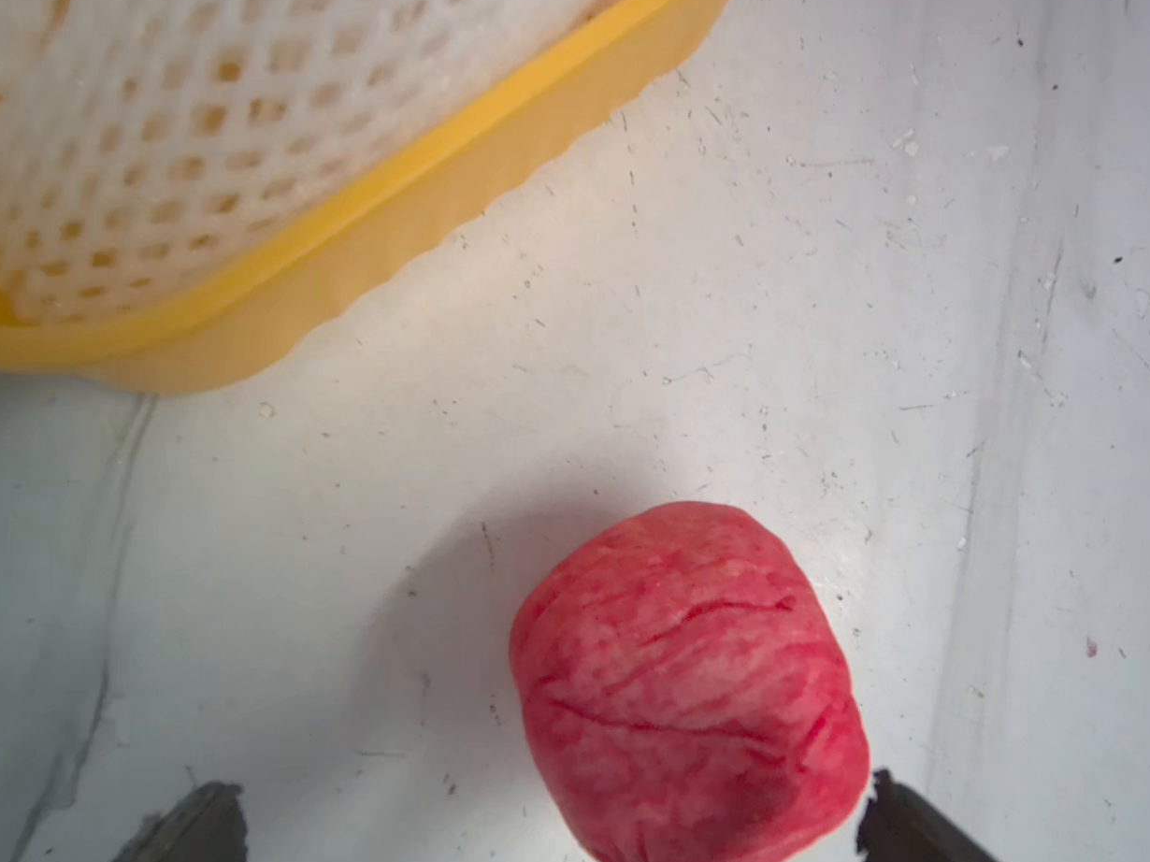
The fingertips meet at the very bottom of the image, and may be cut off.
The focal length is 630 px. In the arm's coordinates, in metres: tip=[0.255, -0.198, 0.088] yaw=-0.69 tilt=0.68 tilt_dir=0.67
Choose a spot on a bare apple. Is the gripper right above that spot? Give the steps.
Bare apple: pixel (686, 697)
Going straight down, the gripper lands at: (544, 779)
Gap right in the image ≈ 0.023 m
Gap up in the image ≈ 0.015 m
Image right, in the arm's axes = (cos(yaw), sin(yaw)) = (cos(-0.69), sin(-0.69)) = (0.771, -0.637)
Image up, in the arm's axes = (-sin(yaw), cos(yaw)) = (0.637, 0.771)
Move = gap right × image right + gap up × image up = 0.023 × (0.771, -0.637) + 0.015 × (0.637, 0.771) = (0.027, -0.003) m
Target = tip + move = (0.255, -0.198) + (0.027, -0.003) = (0.282, -0.201) m
Length of the move = √(0.027² + (-0.003)²) = 0.027 m
Lined up (within 0.02 m)? 0.027 ≥ 0.02, so no
